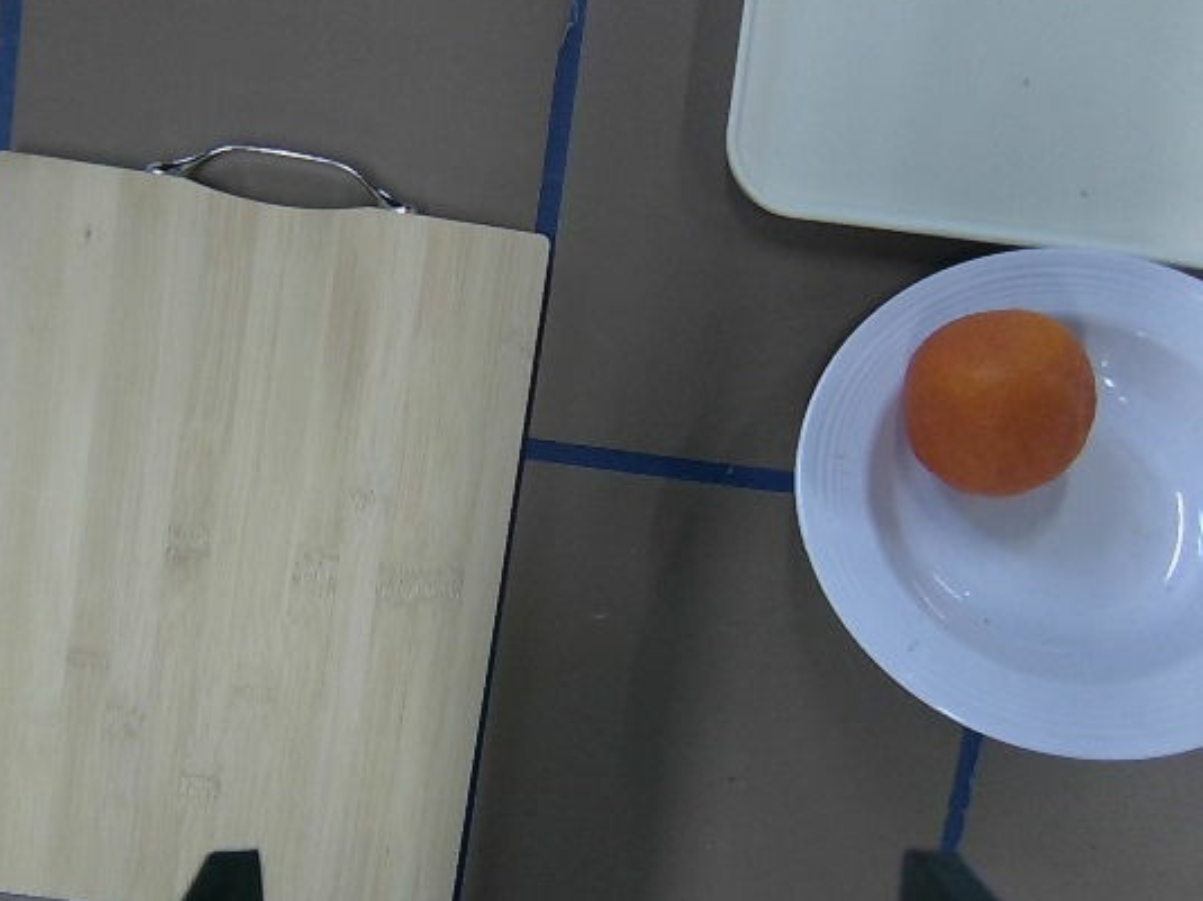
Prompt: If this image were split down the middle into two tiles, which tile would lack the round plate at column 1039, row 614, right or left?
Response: left

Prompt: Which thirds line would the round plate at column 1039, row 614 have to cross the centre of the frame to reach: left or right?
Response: left

